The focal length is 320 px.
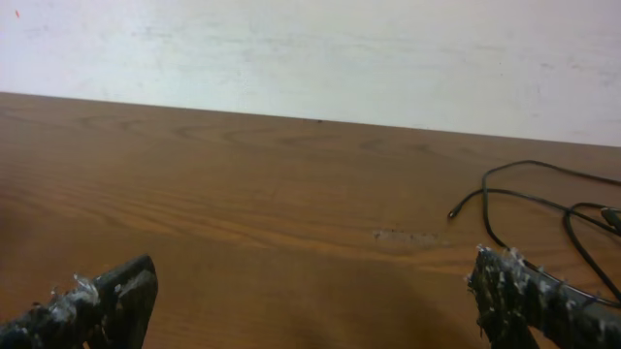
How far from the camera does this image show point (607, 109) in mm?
526

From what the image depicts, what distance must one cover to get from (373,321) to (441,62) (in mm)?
448

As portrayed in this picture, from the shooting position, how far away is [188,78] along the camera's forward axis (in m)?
0.622

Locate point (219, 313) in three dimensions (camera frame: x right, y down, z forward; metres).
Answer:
(-0.074, 0.119, 0.265)

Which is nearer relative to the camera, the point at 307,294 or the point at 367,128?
the point at 307,294

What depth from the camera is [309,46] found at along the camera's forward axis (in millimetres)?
554

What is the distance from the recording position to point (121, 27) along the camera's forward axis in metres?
0.593

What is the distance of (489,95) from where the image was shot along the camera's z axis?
0.546 meters

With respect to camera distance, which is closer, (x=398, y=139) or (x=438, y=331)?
(x=438, y=331)

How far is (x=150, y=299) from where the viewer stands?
0.092 metres

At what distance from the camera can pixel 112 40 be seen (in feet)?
1.996

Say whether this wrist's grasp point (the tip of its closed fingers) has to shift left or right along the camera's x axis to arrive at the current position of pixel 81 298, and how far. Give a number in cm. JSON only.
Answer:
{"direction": "left", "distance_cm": 4.8}

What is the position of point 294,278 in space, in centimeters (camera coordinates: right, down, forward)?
(-1.2, 10.0, 29.8)

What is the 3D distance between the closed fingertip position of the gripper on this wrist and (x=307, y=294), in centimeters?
20.4

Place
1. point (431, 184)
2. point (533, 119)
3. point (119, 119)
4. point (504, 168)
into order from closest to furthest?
point (431, 184), point (504, 168), point (533, 119), point (119, 119)

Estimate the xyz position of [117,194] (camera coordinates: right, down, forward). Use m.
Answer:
(-0.243, 0.027, 0.402)

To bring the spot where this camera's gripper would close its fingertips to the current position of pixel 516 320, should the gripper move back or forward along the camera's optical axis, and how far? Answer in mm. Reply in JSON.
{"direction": "back", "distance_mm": 18}

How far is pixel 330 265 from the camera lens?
12.33 inches

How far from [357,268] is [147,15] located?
1.900 feet

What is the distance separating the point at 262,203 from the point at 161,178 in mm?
152

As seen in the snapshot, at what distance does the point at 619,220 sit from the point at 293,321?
1.345 ft

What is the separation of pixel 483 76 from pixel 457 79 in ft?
0.138

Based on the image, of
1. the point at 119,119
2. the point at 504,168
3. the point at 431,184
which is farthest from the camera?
the point at 119,119

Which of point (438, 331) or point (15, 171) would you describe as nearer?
point (438, 331)

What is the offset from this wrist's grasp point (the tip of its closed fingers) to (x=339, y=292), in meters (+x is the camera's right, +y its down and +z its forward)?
(0.029, 0.074, 0.192)

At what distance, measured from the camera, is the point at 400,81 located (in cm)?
56.0

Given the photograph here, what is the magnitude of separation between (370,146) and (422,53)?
0.596ft
